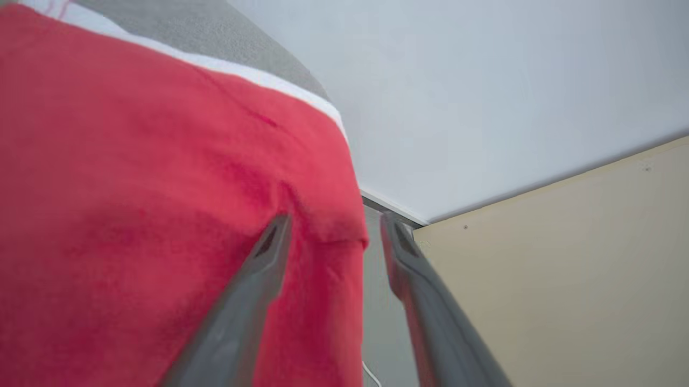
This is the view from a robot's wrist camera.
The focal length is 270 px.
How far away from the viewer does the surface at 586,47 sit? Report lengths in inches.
about 17.0 inches
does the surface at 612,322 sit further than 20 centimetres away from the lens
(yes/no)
yes
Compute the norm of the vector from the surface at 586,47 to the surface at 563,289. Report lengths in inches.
about 21.2 inches
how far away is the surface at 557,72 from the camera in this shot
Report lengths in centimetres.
about 47.6 centimetres
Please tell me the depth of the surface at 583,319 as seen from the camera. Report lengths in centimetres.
about 57.7 centimetres
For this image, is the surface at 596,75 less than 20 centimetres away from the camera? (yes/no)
no
